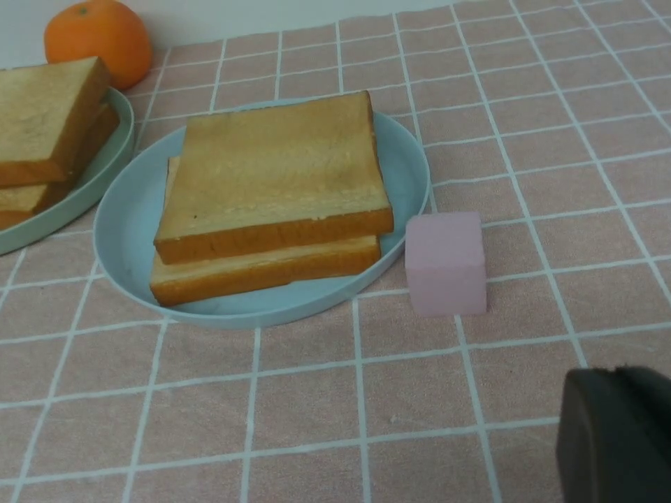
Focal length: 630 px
camera to pixel (142, 432) distance pls
(in mm) 316mm.
Estimate the distance that separates pixel (510, 425) and pixel (142, 432). (in mm) 178mm.
Which object, pixel (122, 49) or pixel (94, 366), has more distance to the camera? Pixel (122, 49).
Tell me how far into the scene pixel (278, 168) sits, measured from the camera. (in mm) 384mm.
Estimate the camera's range to pixel (410, 84). (in mm) 509mm.
what depth is pixel (510, 425) at
(in mm) 290mm.
How far away from the viewer does pixel (555, 214) sit, in mm? 383mm.
How much distance lies between pixel (94, 366) and pixel (555, 214), point to point, in mm? 281mm.
